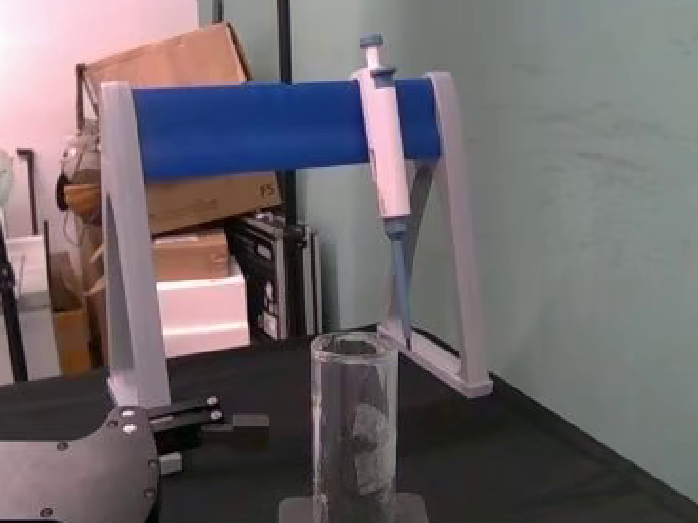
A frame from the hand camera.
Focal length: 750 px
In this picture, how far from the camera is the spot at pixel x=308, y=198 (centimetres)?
187.7
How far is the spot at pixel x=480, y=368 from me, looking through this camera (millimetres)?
672
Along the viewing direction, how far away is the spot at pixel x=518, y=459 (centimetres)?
56.3
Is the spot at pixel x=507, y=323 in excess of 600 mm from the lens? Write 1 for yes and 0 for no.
1
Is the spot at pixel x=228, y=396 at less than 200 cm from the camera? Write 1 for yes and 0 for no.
1
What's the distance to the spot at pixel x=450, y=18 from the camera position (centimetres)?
119.0
